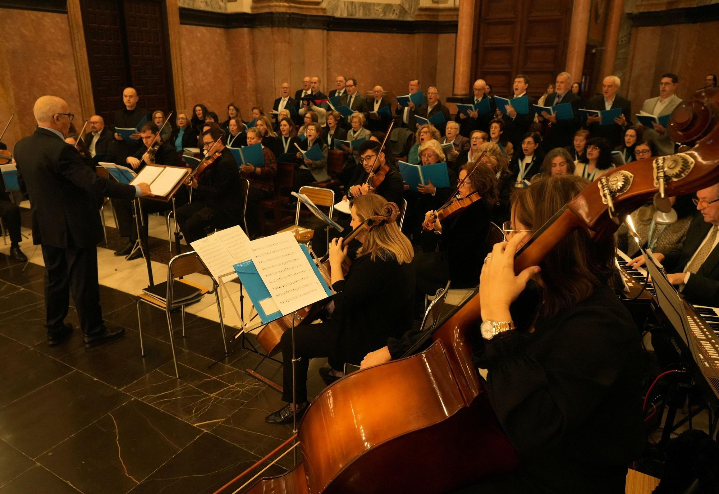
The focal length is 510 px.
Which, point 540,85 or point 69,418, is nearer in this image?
point 69,418

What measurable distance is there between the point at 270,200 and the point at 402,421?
16.5ft

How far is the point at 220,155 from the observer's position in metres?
5.24

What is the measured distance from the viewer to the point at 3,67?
7.24 metres

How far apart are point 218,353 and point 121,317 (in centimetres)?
109

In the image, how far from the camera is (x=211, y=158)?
522 cm

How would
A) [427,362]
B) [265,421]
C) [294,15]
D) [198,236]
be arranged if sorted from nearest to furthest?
[427,362], [265,421], [198,236], [294,15]

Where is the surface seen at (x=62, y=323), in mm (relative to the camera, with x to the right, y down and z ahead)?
(-2194, 561, 3793)

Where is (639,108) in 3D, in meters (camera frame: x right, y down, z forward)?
(5.00, -2.48, 9.19)

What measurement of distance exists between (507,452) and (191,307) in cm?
356

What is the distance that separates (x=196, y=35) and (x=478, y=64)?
5.43 metres

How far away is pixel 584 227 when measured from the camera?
3.59 ft

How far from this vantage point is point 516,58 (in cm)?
897

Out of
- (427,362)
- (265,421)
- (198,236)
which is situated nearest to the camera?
(427,362)

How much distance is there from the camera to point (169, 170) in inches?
164

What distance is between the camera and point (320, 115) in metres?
8.59

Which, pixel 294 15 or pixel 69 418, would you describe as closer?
pixel 69 418

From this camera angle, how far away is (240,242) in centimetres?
308

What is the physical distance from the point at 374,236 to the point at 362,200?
0.25m

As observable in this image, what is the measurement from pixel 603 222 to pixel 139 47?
997 centimetres

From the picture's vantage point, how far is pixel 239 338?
3.84 meters

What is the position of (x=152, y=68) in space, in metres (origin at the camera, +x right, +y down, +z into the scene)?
(-3.84, -3.32, 9.55)

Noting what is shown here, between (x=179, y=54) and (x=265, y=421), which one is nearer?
(x=265, y=421)
